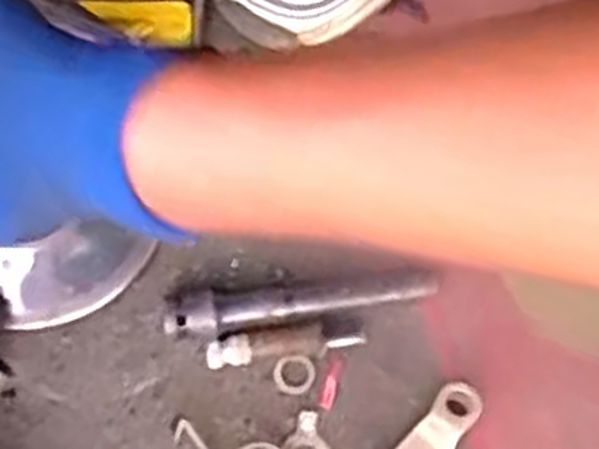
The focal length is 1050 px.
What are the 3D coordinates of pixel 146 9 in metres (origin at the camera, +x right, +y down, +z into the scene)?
(-0.075, -0.106, 0.513)

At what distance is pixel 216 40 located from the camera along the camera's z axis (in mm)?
523

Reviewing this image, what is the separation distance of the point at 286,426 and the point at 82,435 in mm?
92

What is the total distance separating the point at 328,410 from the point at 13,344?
5.78 inches

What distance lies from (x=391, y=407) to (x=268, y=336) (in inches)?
2.57

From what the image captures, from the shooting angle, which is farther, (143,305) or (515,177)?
(143,305)

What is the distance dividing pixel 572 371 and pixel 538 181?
275mm

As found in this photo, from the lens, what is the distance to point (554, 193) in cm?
23.7

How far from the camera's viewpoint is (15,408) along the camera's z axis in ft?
1.546

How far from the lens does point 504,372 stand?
0.488m

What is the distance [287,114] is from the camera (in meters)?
0.254

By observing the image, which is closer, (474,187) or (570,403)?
(474,187)

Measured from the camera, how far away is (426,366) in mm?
488

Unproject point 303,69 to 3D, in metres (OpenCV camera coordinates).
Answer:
(0.001, -0.038, 0.256)

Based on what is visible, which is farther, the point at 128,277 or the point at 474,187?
the point at 128,277

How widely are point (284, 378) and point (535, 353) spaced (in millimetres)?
116

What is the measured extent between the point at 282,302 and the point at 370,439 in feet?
0.243

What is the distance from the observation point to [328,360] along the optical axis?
0.483m

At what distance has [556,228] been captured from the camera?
0.238 metres

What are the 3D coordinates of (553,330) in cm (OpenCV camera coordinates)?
(11.7, 4.9, 49.7)

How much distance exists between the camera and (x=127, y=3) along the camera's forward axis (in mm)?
511
